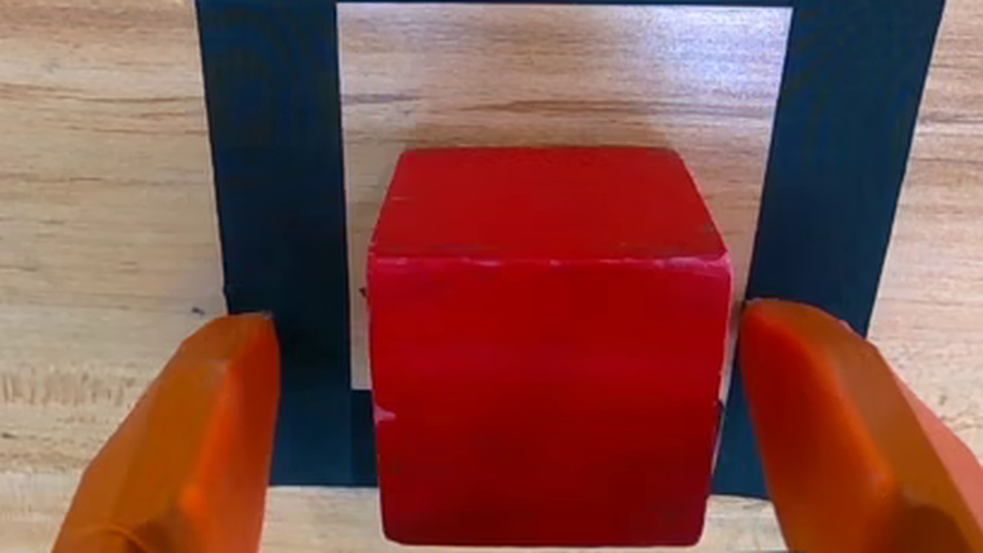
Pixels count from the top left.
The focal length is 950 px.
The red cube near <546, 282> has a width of 4 cm.
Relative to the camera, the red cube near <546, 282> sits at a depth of 10 cm.
